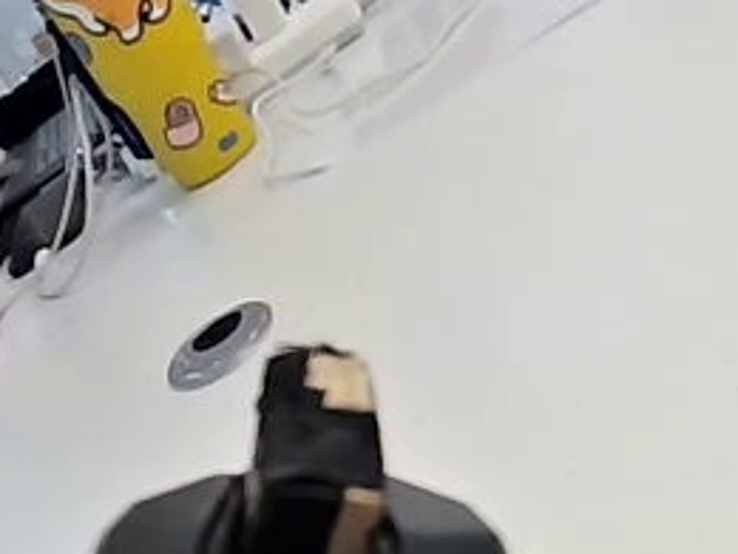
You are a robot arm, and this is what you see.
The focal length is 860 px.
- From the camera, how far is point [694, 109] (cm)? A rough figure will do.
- 31 centimetres
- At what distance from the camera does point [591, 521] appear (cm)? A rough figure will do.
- 19 centimetres
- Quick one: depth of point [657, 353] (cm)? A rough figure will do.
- 22 centimetres
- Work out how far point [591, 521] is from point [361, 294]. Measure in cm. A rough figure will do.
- 15 centimetres
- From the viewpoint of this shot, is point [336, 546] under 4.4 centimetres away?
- No
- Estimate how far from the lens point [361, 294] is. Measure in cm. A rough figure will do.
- 32 centimetres
